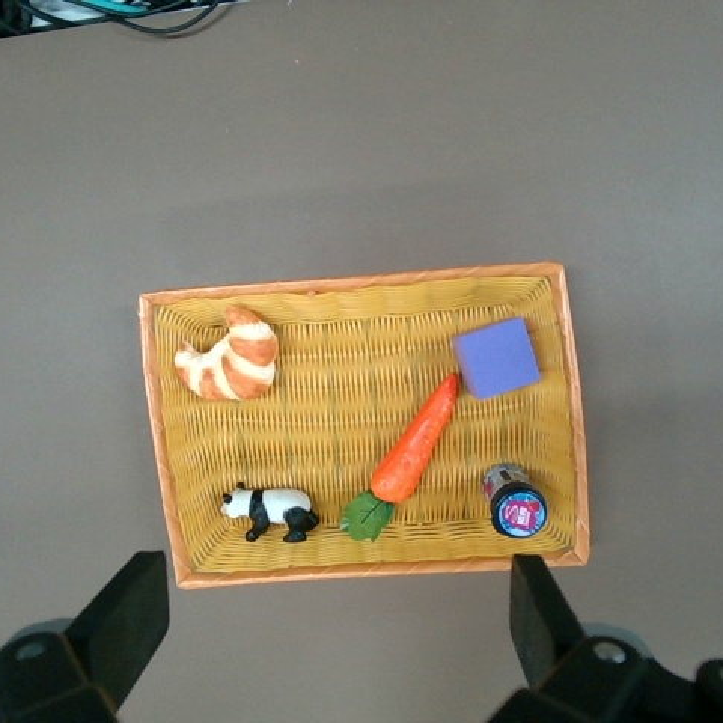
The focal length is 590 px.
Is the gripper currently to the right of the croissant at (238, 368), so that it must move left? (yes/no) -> Yes
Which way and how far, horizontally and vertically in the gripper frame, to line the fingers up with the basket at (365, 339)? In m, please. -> 0.001 left and 0.053 up
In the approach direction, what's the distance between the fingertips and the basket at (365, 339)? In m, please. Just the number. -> 0.441
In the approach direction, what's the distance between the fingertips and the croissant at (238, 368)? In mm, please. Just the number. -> 395
